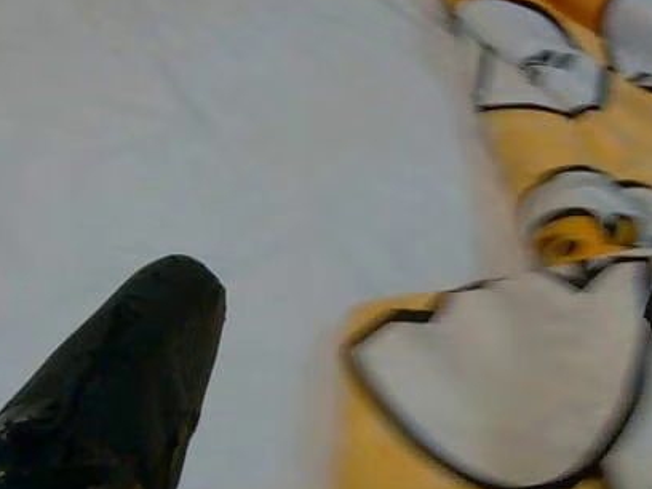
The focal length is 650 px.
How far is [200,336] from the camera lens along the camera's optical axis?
0.095 metres

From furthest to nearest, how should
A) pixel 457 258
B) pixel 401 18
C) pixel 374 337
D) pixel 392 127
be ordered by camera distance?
pixel 401 18
pixel 392 127
pixel 457 258
pixel 374 337

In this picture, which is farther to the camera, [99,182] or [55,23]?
[55,23]

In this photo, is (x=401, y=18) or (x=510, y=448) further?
(x=401, y=18)

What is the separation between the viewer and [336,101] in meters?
0.428

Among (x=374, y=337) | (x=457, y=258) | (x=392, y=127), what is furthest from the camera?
(x=392, y=127)

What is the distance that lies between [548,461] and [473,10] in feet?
1.137

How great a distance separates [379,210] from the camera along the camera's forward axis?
359 millimetres

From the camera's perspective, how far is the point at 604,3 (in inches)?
16.76

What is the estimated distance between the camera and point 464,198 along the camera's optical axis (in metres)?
0.365

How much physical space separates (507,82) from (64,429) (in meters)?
0.376

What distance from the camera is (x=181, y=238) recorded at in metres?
0.345

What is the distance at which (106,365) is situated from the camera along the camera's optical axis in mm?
73

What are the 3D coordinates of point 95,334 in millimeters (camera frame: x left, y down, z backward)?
(27, 11, -79)

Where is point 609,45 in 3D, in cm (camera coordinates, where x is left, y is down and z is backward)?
(-18.8, -13.2, -41.3)

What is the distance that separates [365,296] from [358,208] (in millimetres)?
61

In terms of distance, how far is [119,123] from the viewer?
16.11 inches

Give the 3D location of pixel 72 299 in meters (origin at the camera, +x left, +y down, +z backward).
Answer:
(0.119, 0.026, -0.319)

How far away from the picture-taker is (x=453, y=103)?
0.428 metres

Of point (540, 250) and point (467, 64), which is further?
point (467, 64)

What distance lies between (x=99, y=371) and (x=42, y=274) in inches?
11.05

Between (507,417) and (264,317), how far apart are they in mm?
132

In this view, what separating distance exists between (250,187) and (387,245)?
0.284 feet
